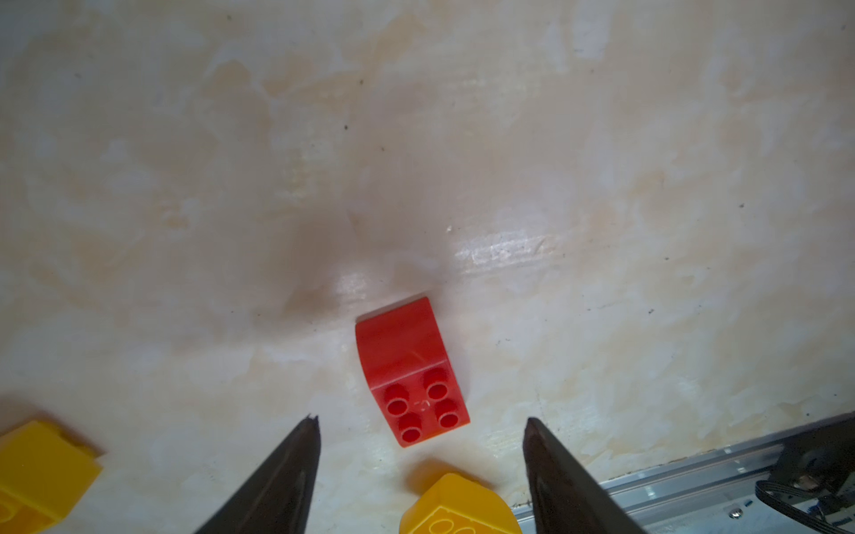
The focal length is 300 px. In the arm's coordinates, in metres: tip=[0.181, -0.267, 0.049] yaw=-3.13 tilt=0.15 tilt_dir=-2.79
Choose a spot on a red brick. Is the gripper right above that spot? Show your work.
Red brick: at (409, 370)
Where the gripper would land: (411, 380)
Error right in the picture ≈ -0.001 m
Error up in the picture ≈ 0.005 m
Picture right, in the arm's axes = (cos(yaw), sin(yaw)) = (cos(-3.13), sin(-3.13)) = (-1.000, -0.012)
Picture up, in the arm's axes = (-sin(yaw), cos(yaw)) = (0.012, -1.000)
Move = error right × picture right + error up × picture up = -0.001 × (-1.000, -0.012) + 0.005 × (0.012, -1.000) = (0.001, -0.005) m
Target = tip + move = (0.181, -0.267) + (0.001, -0.005) = (0.182, -0.272) m
Distance to move = √(0.001² + (-0.005)²) = 0.005 m
Lined up (within 0.02 m)? 0.005 < 0.02, so yes
